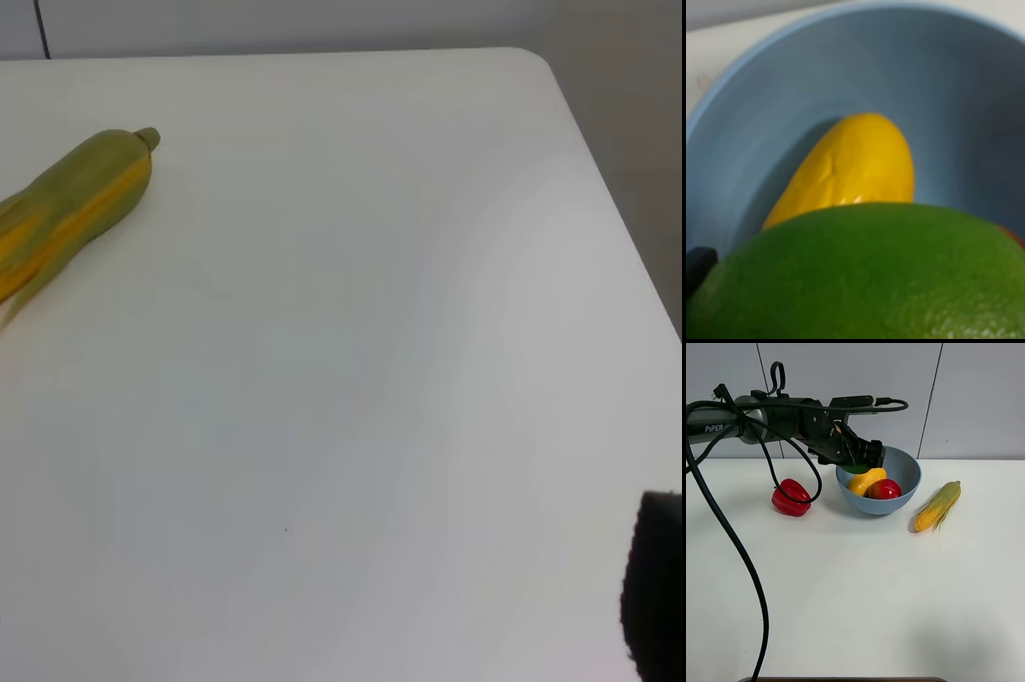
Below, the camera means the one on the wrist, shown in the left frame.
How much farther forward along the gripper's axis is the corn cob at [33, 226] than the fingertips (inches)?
14.7 inches or so.
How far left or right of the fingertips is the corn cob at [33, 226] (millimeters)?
147 millimeters left, approximately.
